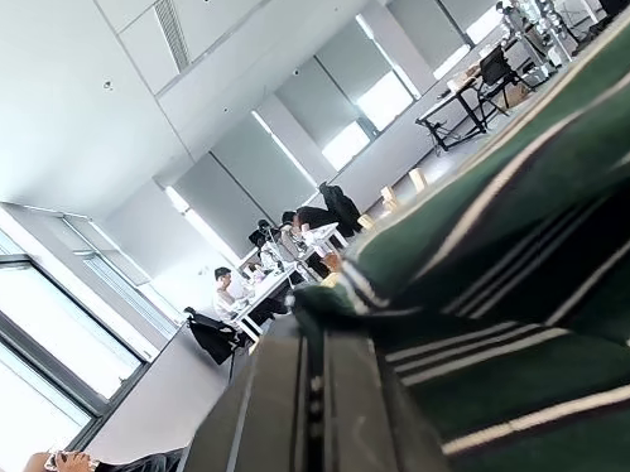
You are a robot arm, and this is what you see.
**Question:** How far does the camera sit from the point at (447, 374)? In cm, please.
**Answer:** 8.5 cm from the camera.

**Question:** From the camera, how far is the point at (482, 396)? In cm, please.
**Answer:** Its depth is about 8.0 cm.

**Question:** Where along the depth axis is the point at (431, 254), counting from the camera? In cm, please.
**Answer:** Roughly 7.6 cm.

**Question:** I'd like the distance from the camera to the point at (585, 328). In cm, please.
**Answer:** About 8.8 cm from the camera.

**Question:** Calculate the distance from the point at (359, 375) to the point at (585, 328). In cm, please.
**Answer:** The distance is about 6.2 cm.

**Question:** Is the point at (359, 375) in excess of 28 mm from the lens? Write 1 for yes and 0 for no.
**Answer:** 1

